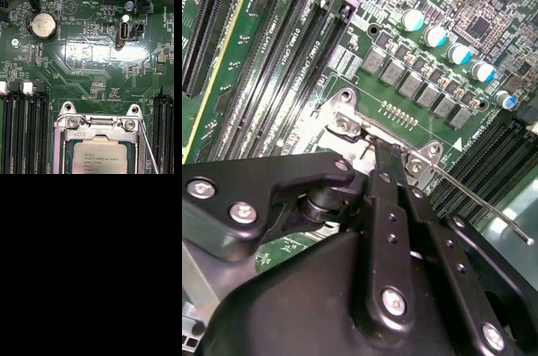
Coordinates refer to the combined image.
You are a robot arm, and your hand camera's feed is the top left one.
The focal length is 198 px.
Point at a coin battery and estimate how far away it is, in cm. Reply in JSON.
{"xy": [44, 26], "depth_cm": 16.0}
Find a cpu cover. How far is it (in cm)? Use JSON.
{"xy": [59, 163], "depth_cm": 16.3}
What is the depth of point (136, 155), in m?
0.162
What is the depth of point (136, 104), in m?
0.164
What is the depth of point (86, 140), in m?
0.157
